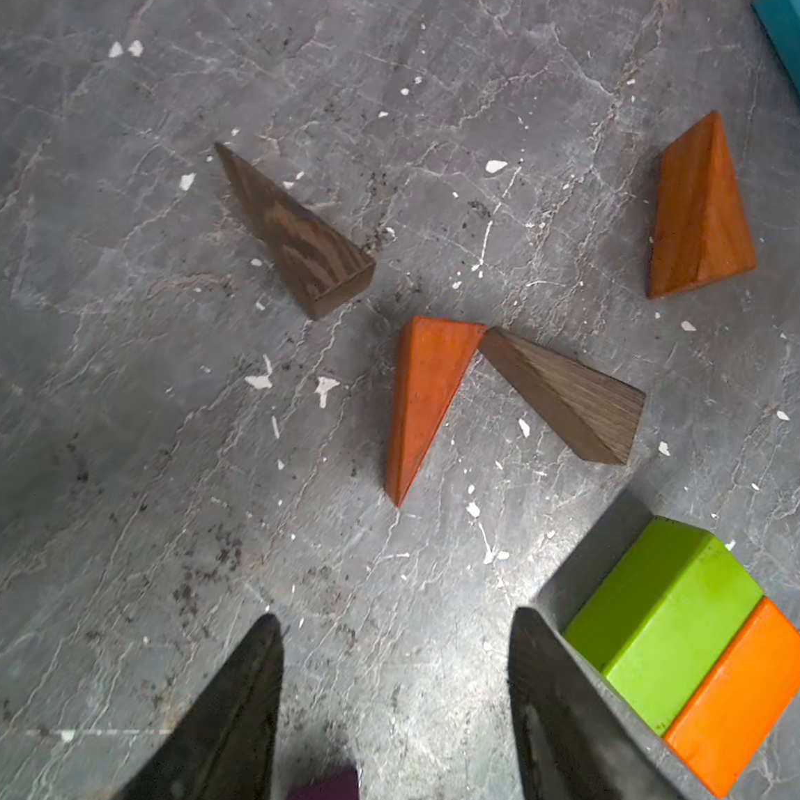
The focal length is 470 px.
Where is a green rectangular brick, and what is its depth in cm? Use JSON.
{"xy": [665, 614], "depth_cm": 15.4}
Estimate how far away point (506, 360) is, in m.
0.167
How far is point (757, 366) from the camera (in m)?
0.200
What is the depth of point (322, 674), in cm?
16.5
